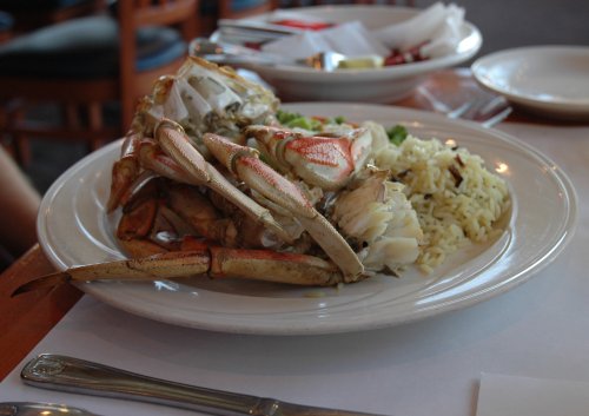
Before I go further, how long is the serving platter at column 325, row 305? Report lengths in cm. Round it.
30 centimetres.

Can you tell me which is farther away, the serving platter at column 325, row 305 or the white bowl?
The white bowl.

